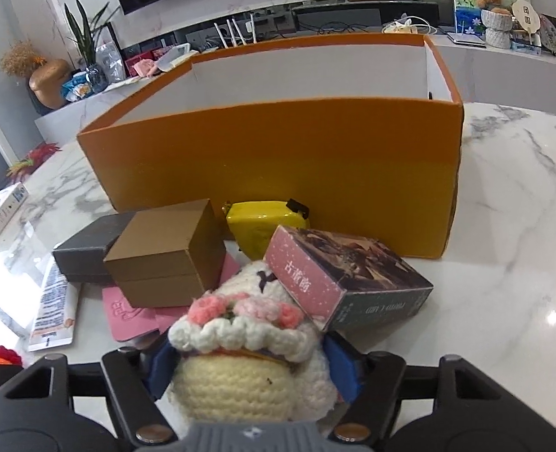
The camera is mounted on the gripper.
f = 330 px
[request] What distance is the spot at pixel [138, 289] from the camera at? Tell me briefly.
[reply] Roughly 7.6 inches.
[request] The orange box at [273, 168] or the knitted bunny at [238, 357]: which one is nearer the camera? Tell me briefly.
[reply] That would be the knitted bunny.
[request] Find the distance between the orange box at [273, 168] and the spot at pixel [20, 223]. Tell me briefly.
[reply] roughly 17.8 inches
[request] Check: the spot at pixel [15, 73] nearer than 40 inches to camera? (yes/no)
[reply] No.
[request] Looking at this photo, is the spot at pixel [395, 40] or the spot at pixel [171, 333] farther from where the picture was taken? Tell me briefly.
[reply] I think the spot at pixel [395, 40].
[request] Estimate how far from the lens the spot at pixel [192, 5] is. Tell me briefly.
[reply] That's 56.9 inches.
